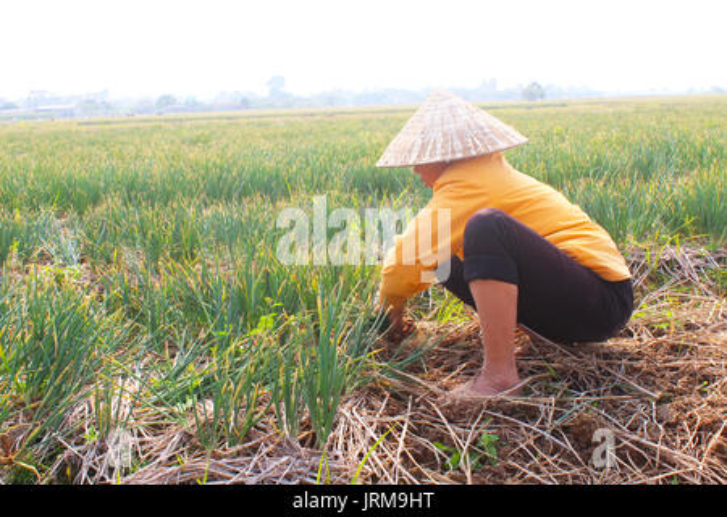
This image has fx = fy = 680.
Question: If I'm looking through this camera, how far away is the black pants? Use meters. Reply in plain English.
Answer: Maybe 1.83 m.

